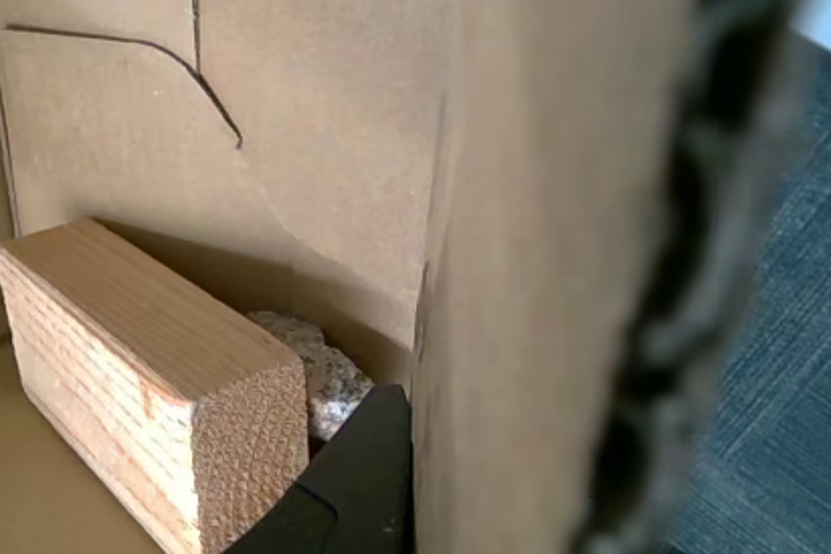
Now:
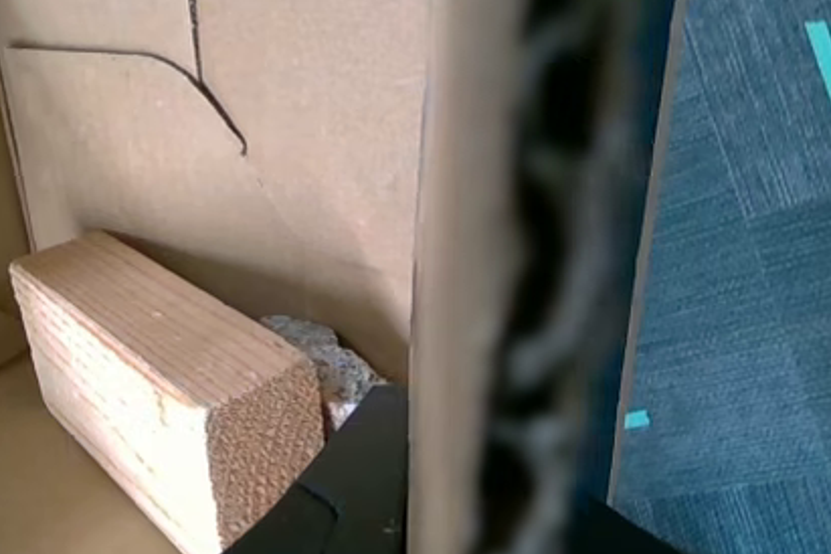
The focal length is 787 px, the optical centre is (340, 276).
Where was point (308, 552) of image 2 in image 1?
on the gripper
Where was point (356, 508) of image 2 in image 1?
on the gripper
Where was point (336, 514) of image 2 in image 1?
on the gripper
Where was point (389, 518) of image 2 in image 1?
on the gripper
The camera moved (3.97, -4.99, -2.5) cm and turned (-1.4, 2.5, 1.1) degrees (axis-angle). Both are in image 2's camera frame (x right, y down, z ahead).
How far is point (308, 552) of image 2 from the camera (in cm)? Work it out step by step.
In image 1: it moves with the camera, so can't triangulate
Estimated depth ≈ 6.0 cm
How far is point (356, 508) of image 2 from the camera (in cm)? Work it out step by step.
In image 1: it moves with the camera, so can't triangulate
Estimated depth ≈ 6.8 cm
